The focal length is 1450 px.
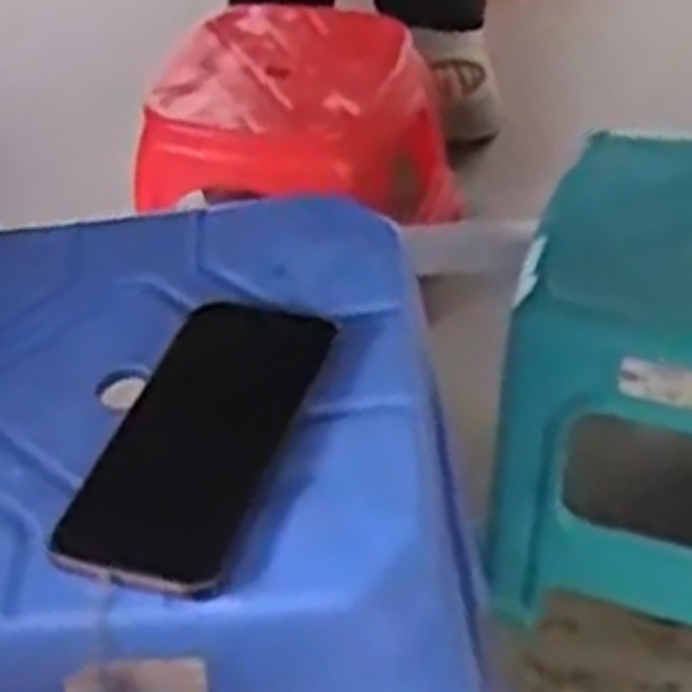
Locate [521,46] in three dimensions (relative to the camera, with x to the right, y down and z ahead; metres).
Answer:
(0.203, -0.347, 1.679)

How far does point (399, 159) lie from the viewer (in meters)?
1.303

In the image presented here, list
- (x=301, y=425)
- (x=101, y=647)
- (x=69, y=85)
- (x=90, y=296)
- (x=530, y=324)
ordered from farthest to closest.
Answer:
(x=69, y=85)
(x=530, y=324)
(x=90, y=296)
(x=301, y=425)
(x=101, y=647)

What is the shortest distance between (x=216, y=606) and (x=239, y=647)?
1.9 cm

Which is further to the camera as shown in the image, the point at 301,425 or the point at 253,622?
the point at 301,425

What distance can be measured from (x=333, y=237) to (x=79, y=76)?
4.252 feet

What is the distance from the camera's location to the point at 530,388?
0.955 metres

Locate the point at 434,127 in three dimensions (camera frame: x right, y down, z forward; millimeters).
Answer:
(80, -200, 1318)

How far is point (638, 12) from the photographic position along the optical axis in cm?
161.5

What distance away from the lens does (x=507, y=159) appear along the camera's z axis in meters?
1.698

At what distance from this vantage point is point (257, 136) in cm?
120.5

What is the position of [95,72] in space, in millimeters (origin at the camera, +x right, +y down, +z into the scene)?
(-339, -371, 1934)

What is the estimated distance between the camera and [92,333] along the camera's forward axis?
0.687 meters

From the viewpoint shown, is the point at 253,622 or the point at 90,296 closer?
the point at 253,622

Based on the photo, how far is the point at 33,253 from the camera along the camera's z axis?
0.731 m

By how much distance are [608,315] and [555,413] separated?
7.7cm

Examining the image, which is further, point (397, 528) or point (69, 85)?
point (69, 85)

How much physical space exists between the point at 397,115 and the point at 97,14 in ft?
2.443

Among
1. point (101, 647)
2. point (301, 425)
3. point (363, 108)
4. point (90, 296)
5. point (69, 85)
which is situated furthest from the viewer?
point (69, 85)

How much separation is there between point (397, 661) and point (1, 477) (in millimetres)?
191

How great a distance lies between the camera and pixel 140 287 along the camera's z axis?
71.0 cm

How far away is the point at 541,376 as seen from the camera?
94.8cm

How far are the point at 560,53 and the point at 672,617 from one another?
0.840m
